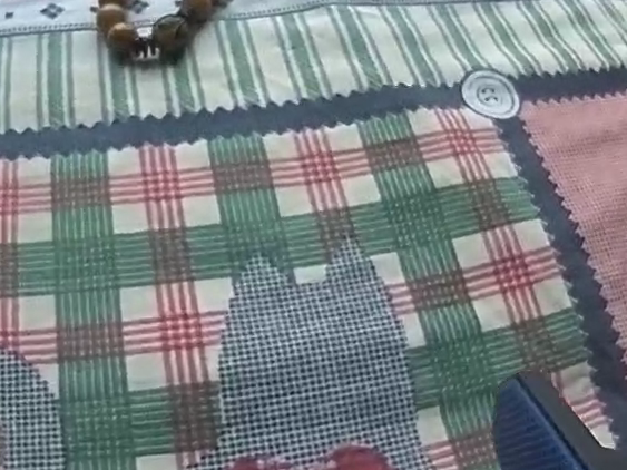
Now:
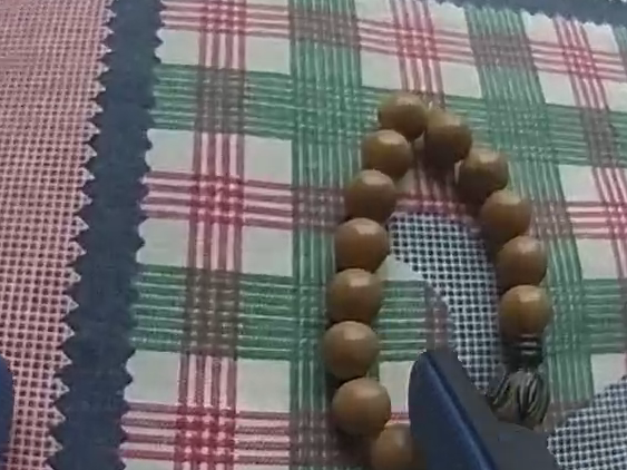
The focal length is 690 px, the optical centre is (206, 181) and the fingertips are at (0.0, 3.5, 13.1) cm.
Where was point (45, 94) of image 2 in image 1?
out of view
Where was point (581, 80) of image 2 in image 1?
[158, 204]
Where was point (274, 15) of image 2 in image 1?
out of view
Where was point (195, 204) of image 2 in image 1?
out of view
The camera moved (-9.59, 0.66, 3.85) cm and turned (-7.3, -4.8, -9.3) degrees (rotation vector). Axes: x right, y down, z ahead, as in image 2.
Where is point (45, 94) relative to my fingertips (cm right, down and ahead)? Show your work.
Same point in image 1: out of view, so can't triangulate
Depth ≈ 15.1 cm
Right of the camera = (x − centre x) × depth / focal length = (45 − 206) × 15.1 / 690 = -3.5 cm
Down from the camera = (y − centre y) × depth / focal length = (94 − 181) × 15.1 / 690 = -1.9 cm
Offset = (right, down, depth) − fingertips = (-3.5, -1.9, 15.1) − (0.0, 3.5, 13.1) = (-3.5, -5.4, 2.0) cm
Would the fingertips close on that exact spot? no
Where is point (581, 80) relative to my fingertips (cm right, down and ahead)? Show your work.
Same point in image 1: (158, 204)
Lens distortion: too large to triangulate
Depth ≈ 16.2 cm
Right of the camera ≈ 9.9 cm
Down from the camera ≈ -2.7 cm
Offset = (right, down, depth) − fingertips = (9.9, -2.7, 16.2) − (0.0, 3.5, 13.1) = (9.9, -6.2, 3.1) cm
Would the fingertips close on that exact spot? no
